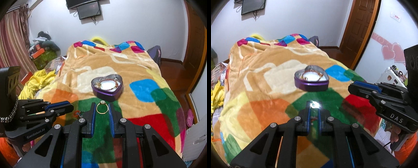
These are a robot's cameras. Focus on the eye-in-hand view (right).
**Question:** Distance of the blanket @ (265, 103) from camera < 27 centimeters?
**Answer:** yes

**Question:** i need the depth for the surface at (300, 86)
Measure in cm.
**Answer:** 21.6 centimeters

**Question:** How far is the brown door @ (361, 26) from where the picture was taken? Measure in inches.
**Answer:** 48.3 inches

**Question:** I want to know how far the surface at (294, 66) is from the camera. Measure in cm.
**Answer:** 29.9 centimeters

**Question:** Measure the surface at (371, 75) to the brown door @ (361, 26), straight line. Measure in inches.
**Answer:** 49.0 inches

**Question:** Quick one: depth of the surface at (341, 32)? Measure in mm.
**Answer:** 1770 millimeters

